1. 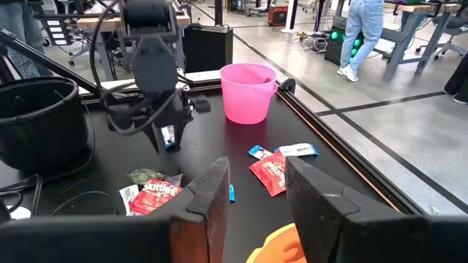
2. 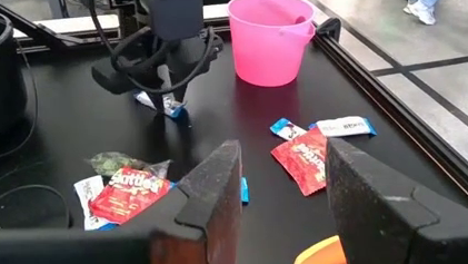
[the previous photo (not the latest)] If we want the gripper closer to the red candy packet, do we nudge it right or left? Left
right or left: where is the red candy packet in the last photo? Left
